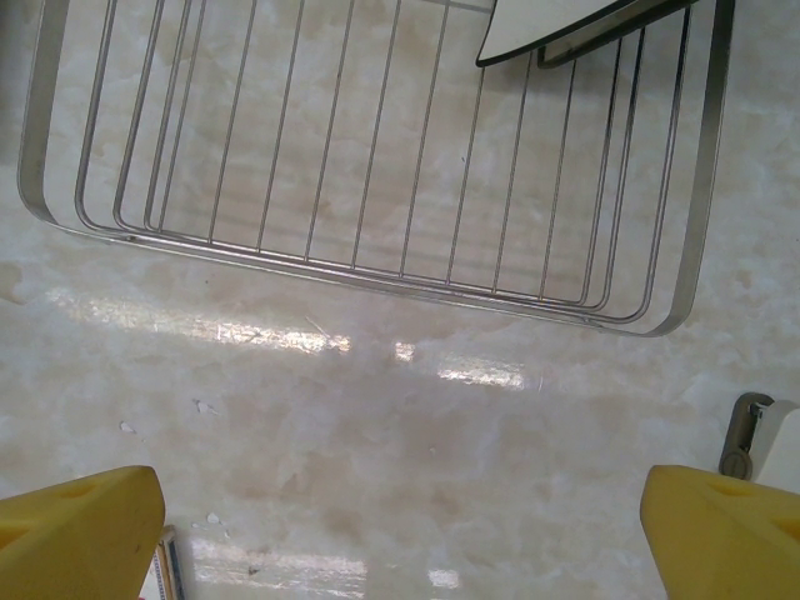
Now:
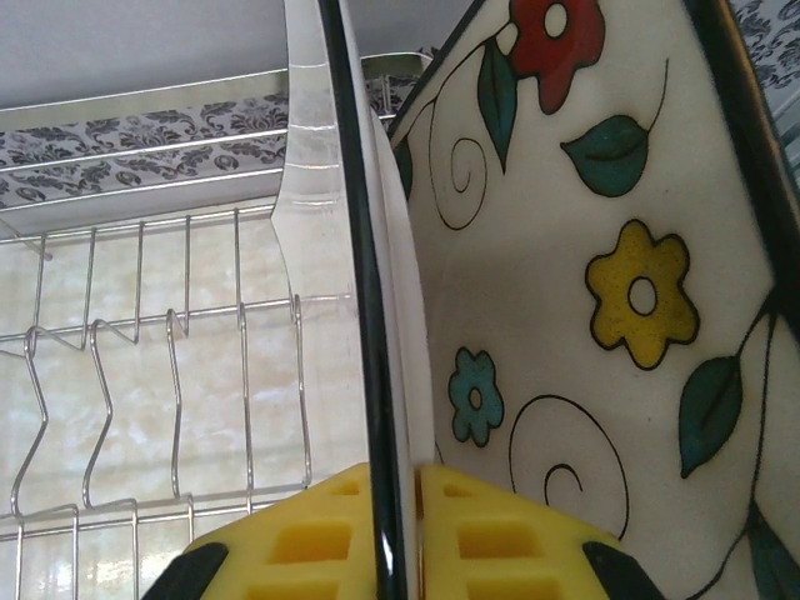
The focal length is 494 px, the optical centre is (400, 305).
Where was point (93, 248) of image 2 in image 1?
out of view
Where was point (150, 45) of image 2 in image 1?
out of view
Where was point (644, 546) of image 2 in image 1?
out of view
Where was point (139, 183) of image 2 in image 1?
out of view
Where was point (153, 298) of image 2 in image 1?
out of view
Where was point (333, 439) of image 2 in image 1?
out of view
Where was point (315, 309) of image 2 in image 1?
out of view
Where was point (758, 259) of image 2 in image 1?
out of view
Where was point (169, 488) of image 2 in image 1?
out of view
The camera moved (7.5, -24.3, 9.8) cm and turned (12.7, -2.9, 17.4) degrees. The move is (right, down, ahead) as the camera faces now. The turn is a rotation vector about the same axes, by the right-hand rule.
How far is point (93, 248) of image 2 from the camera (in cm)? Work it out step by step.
In image 1: out of view, so can't triangulate
Depth by eye ~ 32.1 cm
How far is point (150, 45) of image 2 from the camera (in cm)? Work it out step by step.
In image 1: out of view, so can't triangulate
Depth by eye ~ 20.5 cm
